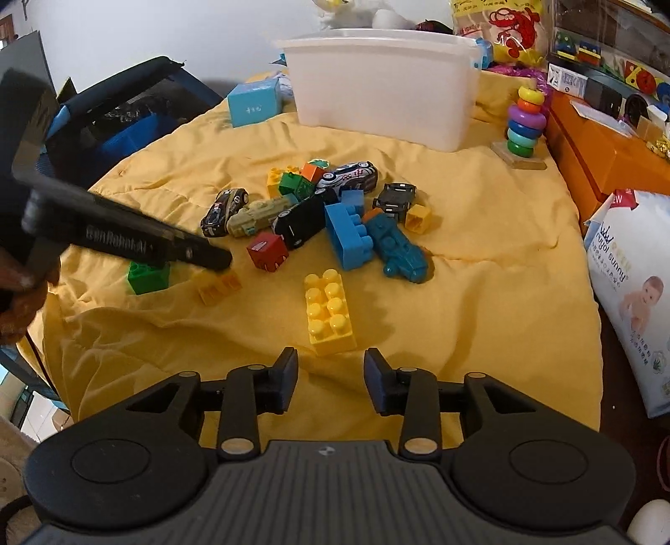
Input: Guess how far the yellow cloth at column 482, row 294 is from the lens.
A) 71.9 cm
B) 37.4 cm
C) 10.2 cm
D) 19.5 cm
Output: D
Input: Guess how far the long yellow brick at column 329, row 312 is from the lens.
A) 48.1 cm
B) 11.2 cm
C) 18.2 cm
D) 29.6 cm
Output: C
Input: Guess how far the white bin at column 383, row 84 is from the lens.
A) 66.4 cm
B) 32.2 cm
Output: B
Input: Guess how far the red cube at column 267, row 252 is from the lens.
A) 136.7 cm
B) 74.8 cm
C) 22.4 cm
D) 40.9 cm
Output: C
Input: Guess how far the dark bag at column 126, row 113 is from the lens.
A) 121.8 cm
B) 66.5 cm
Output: B
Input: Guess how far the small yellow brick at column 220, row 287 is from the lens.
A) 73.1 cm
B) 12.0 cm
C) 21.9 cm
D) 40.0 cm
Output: C
